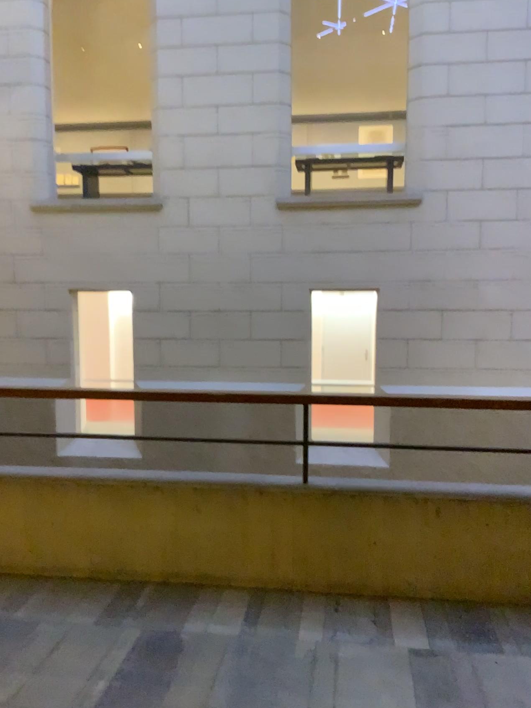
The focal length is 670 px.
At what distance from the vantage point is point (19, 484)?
11.0 ft

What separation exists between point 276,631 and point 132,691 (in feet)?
2.22

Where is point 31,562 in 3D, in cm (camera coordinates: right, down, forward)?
(-118, 106, 335)

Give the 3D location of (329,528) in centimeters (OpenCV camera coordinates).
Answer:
(30, 83, 316)

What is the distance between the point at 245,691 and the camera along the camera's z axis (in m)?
2.33

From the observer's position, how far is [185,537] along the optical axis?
10.7ft

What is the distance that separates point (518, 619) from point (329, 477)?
3.28ft

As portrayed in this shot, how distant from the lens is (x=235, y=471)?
3217 millimetres

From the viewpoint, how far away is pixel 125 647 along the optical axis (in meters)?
2.62

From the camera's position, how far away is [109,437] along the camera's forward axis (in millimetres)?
3388

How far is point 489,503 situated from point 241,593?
3.99 feet

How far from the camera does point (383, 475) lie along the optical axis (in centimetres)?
317

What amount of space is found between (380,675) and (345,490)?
0.88 meters

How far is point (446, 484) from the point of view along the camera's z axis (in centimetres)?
310

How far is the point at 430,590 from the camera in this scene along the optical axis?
3109 mm

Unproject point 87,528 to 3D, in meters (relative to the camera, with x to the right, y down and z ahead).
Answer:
(-0.88, 0.87, 3.31)
